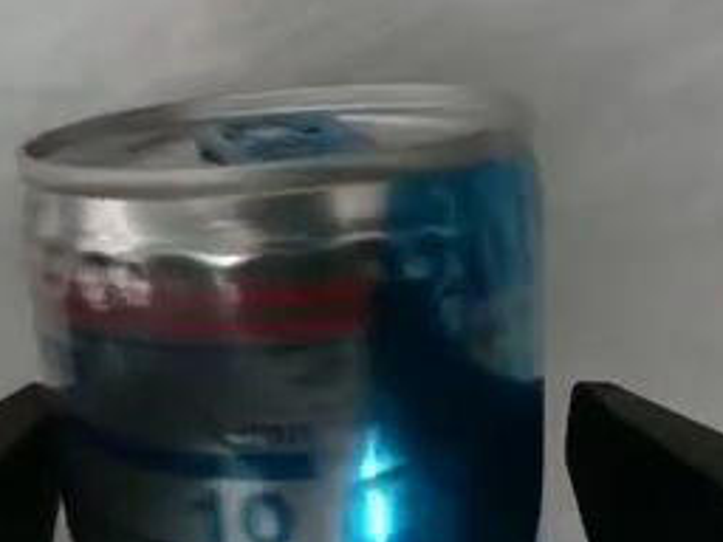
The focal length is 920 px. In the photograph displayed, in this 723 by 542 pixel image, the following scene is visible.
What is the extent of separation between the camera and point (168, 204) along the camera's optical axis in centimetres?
7.5

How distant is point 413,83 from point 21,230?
0.056 metres

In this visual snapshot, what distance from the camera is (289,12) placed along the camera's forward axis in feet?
0.374

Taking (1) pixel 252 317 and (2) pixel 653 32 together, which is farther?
(2) pixel 653 32

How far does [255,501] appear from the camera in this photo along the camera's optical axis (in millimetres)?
79

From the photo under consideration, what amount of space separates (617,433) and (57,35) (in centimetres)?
8.1

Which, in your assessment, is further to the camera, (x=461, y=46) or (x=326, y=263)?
(x=461, y=46)

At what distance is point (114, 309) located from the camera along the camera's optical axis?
0.258 ft

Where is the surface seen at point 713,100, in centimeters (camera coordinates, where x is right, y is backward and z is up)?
(4.3, -12.1, 2.1)

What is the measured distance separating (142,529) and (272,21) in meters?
0.064

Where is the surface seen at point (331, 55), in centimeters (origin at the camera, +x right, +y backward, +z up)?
(-0.4, -11.6, 2.7)

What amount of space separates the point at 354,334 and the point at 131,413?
0.021 m

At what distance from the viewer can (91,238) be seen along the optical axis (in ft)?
0.258

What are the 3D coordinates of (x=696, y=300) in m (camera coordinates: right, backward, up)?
(0.044, -0.129, -0.004)

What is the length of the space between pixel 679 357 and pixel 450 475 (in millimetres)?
60

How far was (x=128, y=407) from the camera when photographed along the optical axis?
80 millimetres

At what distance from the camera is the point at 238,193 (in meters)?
0.075

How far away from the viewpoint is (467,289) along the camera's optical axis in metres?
0.082

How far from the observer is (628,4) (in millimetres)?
116

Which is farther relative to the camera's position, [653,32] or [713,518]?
[653,32]
